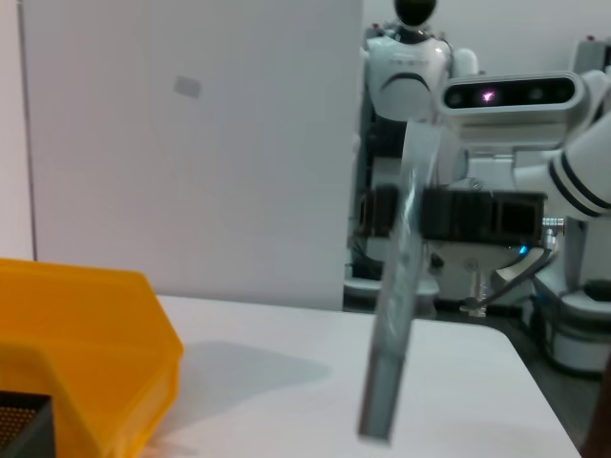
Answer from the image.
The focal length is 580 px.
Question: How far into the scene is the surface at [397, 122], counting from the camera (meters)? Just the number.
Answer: 2.27

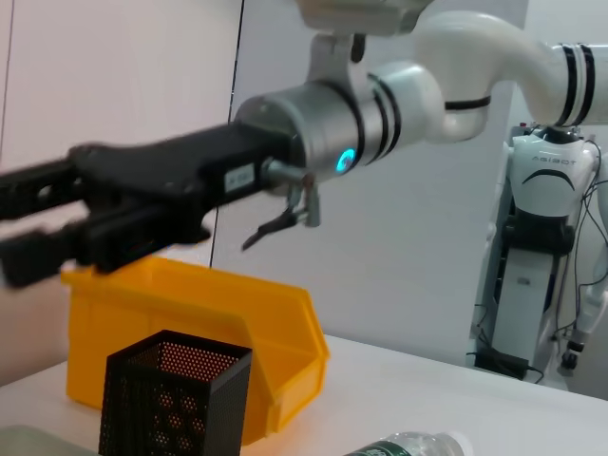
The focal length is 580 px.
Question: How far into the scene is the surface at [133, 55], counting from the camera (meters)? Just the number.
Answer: 0.66

